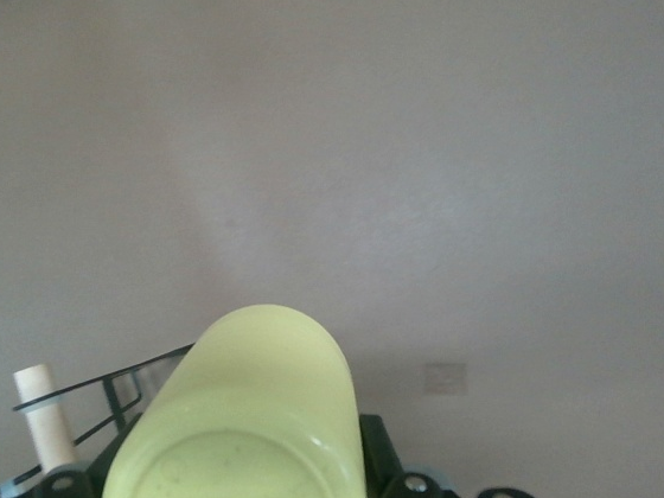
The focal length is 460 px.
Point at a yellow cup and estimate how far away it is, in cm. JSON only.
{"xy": [242, 459], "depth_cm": 9.8}
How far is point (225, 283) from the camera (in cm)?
36.4
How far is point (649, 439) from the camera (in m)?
0.315
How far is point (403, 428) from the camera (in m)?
0.339
